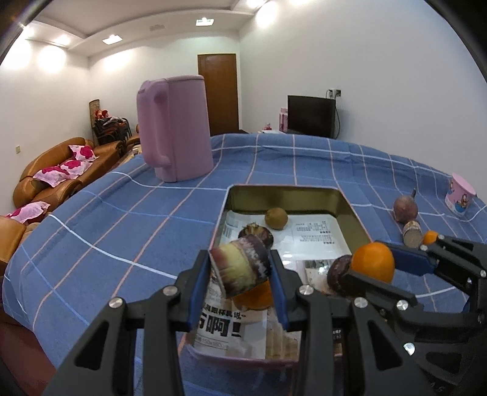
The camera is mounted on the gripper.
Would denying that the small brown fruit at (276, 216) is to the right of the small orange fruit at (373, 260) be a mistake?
No
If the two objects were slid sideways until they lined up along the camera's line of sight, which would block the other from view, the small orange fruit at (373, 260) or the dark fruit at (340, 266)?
The small orange fruit
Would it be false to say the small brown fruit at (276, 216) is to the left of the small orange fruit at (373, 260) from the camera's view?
No
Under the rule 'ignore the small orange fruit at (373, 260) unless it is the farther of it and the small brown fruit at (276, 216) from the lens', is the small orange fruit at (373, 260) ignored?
Yes
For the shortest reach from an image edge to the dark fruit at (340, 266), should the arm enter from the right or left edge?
Right
